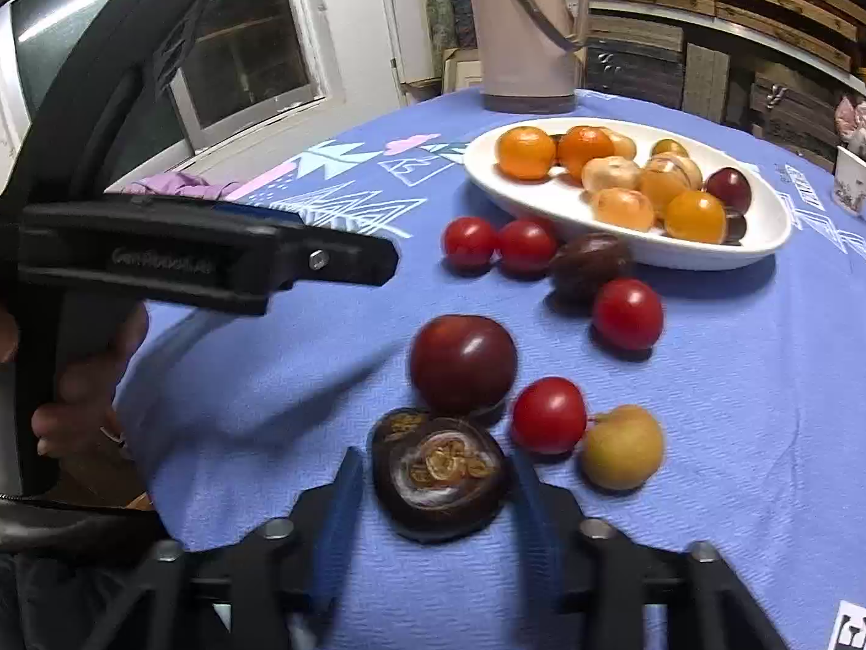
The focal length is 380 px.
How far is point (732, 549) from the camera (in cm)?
8.8
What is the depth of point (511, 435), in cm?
13.6
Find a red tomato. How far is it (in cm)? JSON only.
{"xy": [548, 412], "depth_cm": 11.6}
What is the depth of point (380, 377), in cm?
16.4
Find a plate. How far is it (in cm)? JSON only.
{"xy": [558, 198], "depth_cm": 24.4}
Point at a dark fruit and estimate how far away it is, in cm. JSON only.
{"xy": [463, 356], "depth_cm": 12.4}
